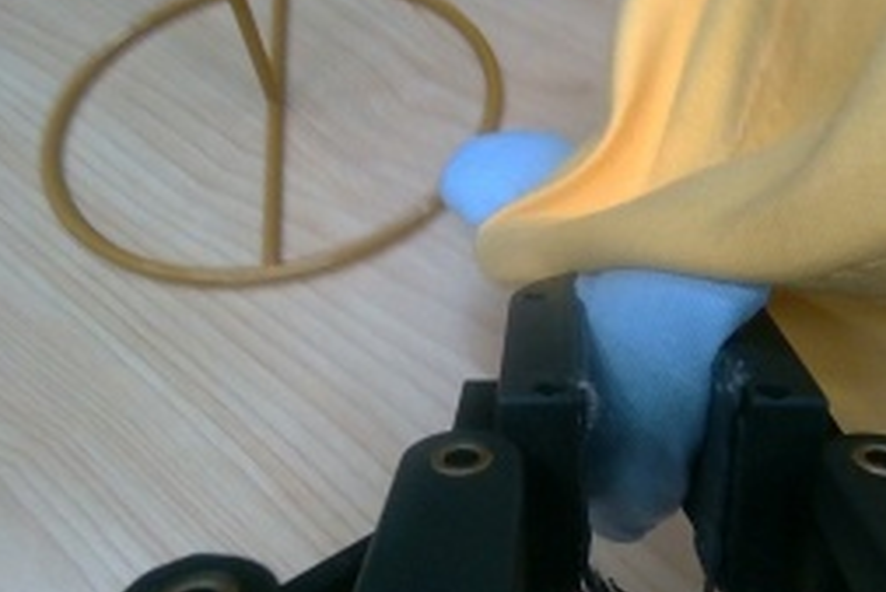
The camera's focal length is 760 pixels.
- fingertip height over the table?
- about 90 mm
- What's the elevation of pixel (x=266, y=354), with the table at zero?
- about 0 mm
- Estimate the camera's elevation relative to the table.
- about 188 mm
